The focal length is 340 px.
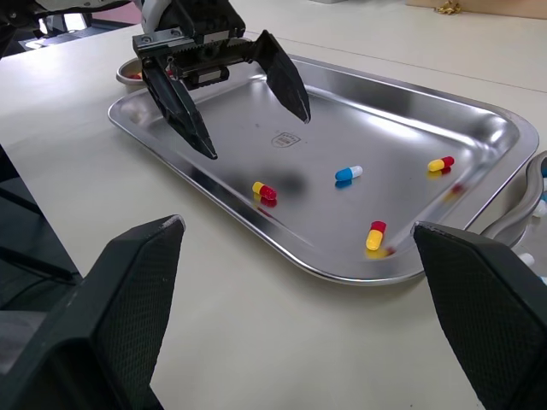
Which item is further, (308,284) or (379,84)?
(379,84)

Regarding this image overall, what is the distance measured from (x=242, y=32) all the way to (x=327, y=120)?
110 mm

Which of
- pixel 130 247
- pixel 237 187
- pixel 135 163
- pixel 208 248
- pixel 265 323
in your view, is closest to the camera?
pixel 130 247

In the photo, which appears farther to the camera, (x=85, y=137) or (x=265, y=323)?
(x=85, y=137)

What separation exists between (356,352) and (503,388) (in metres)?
0.082

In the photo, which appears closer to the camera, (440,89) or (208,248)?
(208,248)

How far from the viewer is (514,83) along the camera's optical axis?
33.7 cm

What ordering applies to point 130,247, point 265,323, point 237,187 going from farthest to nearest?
point 237,187 > point 265,323 > point 130,247

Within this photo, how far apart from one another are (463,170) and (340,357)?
0.545 ft

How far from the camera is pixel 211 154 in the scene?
213mm

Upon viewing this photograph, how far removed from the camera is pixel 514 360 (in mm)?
62

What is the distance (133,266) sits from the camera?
0.221 feet

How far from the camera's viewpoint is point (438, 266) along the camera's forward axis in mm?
89

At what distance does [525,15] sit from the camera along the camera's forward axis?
49.3 cm

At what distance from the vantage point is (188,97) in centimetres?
21.3

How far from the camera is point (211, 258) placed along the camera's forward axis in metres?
0.194

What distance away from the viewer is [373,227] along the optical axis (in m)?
0.187

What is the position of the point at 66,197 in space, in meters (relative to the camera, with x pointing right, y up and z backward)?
(-0.156, 0.007, -0.252)

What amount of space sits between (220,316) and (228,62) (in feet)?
0.607

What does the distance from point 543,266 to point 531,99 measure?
224 mm

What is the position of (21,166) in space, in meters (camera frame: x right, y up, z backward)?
(-0.223, 0.036, -0.295)

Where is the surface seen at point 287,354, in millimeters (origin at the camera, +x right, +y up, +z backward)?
(6, -64, -145)

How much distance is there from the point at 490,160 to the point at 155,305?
0.806ft
